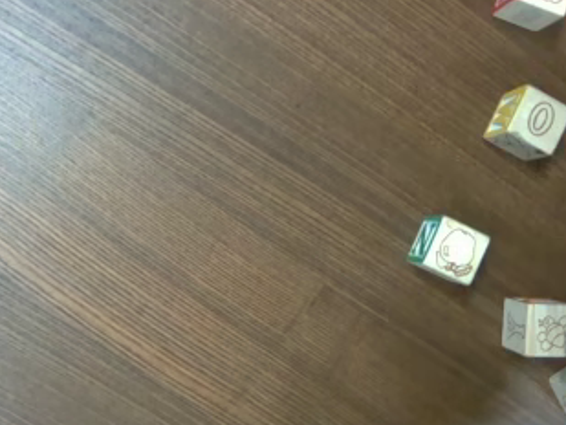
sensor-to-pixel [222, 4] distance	34.7 cm.
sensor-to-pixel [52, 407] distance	32.7 cm.
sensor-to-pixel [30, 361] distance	32.7 cm.
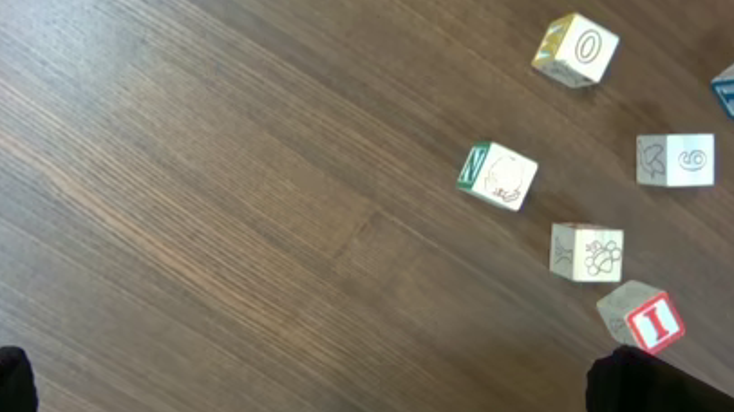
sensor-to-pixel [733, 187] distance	39.7 cm.
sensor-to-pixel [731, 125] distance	39.3 cm.
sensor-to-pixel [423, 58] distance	35.1 cm.
